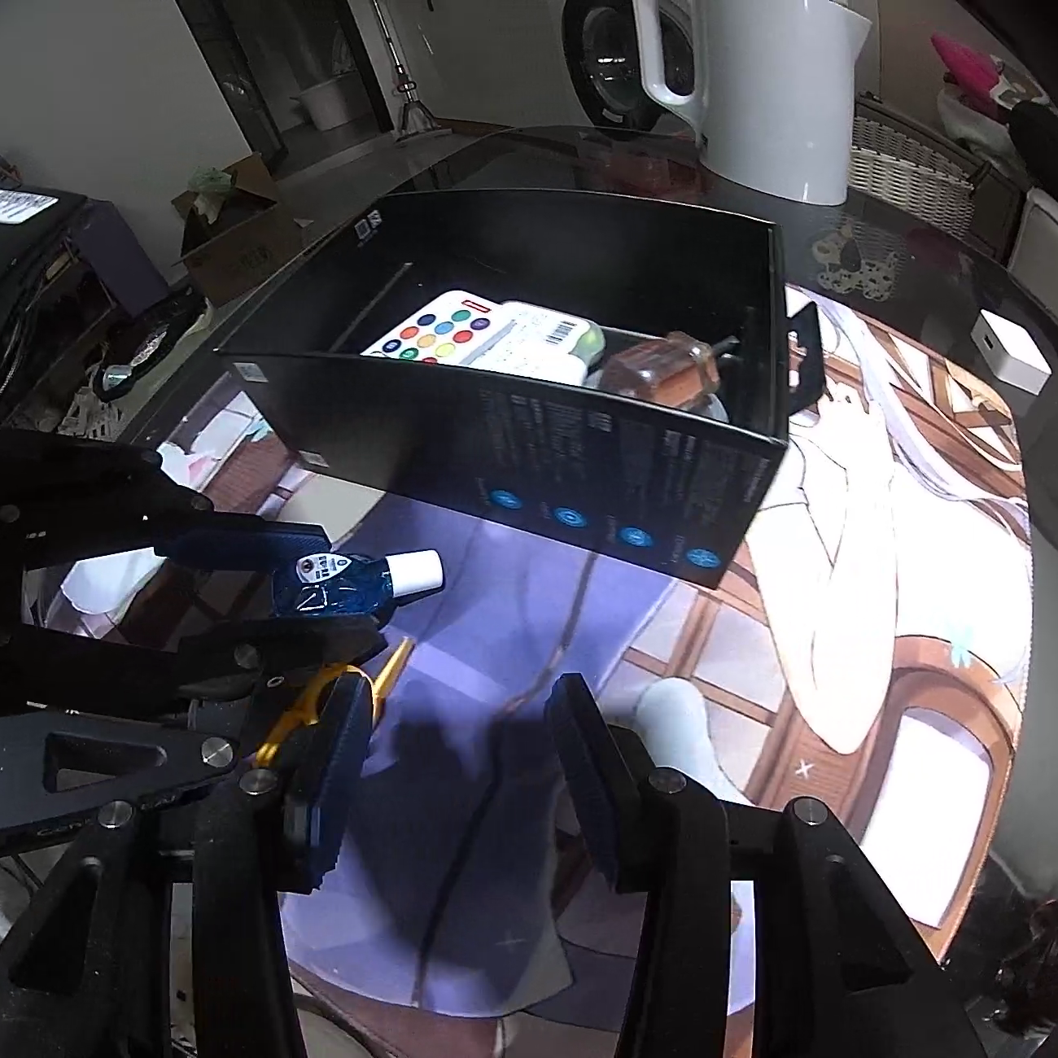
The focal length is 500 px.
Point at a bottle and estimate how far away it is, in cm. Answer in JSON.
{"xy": [322, 585], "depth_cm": 15.5}
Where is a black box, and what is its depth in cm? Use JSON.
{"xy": [589, 465], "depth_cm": 12.3}
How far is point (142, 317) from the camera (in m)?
0.738
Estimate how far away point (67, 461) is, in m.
0.120
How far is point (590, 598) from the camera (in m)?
0.158
